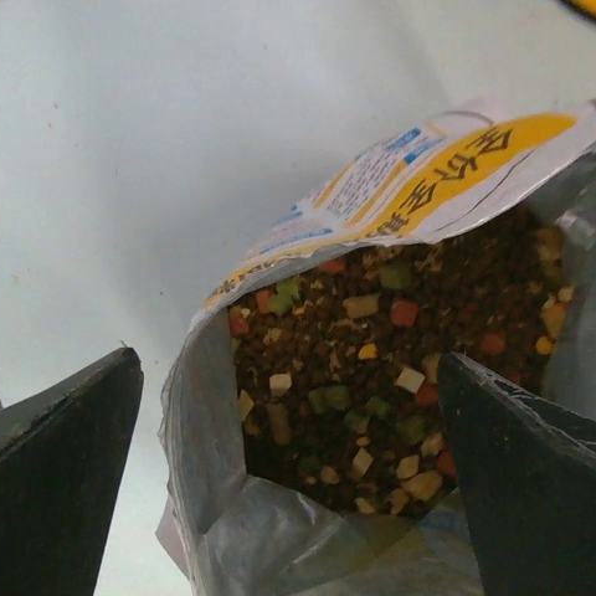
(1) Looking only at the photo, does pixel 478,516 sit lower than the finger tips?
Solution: yes
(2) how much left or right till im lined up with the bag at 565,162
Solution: right: 78 mm
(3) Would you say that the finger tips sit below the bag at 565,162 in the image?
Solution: yes
